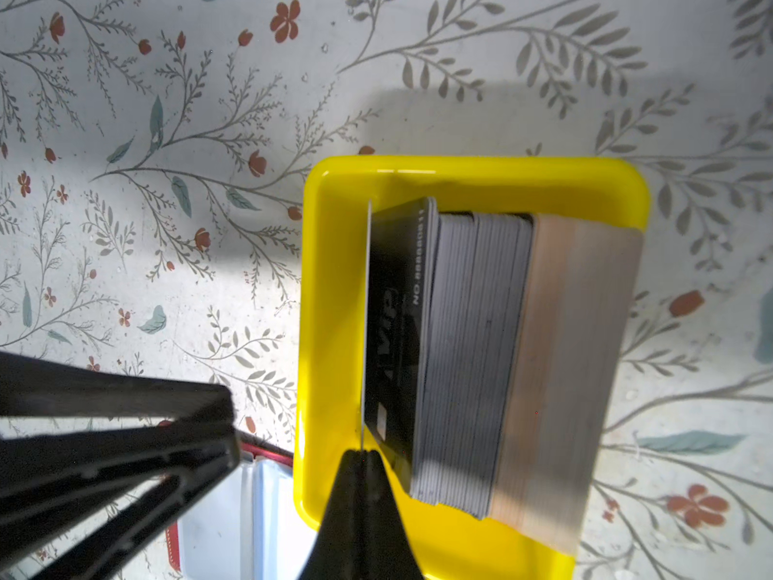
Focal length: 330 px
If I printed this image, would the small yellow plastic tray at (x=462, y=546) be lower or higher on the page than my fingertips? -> In the image, the small yellow plastic tray at (x=462, y=546) appears lower than the fingertips.
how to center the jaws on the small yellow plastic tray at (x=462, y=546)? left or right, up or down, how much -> The offset is 3.5 centimetres to the right and 4.7 centimetres down.
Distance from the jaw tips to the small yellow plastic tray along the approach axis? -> That'd be 0.5 centimetres.
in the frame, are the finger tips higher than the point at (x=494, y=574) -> Yes.
